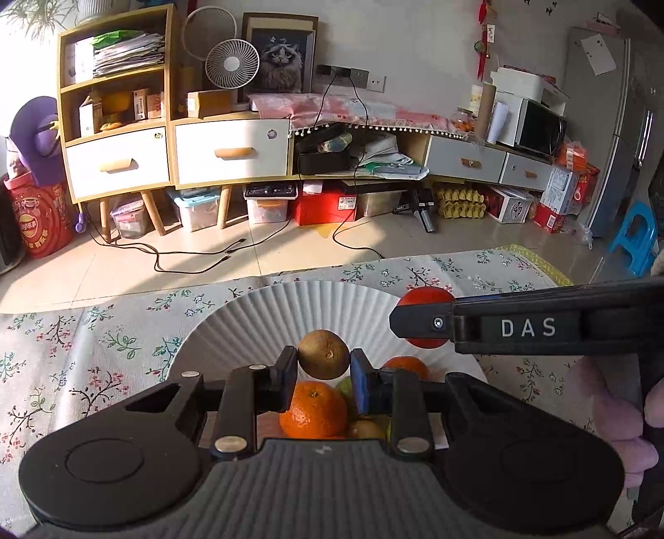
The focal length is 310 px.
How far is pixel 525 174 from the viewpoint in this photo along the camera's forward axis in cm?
125.7

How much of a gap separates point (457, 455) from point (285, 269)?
0.85m

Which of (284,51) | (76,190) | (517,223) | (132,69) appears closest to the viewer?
(132,69)

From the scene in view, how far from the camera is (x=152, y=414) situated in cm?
6.5

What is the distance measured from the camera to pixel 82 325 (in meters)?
0.23

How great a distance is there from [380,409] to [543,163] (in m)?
1.76

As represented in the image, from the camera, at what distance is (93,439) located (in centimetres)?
5.0

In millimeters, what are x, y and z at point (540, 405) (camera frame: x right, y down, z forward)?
(186, 104, 200)

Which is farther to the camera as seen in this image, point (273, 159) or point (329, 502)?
point (273, 159)

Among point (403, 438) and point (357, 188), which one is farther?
point (357, 188)

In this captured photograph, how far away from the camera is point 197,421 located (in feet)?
0.27

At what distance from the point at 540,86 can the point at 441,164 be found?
0.69m

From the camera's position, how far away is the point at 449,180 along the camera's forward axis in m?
1.17

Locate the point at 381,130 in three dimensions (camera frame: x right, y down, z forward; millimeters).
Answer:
(215, -560, 1017)

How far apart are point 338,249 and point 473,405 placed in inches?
36.69

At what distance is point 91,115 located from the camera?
24.93 inches

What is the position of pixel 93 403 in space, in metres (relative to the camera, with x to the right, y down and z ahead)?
(-0.170, 0.088, 0.170)

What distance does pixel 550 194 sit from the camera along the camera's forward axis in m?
1.34

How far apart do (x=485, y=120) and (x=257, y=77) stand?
0.95 meters

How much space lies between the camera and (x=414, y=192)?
1.14m

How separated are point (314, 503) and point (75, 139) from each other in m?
1.07

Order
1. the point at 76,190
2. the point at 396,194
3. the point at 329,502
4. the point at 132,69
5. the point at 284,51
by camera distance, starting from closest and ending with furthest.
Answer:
the point at 329,502 < the point at 132,69 < the point at 76,190 < the point at 284,51 < the point at 396,194

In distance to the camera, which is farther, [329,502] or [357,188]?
[357,188]
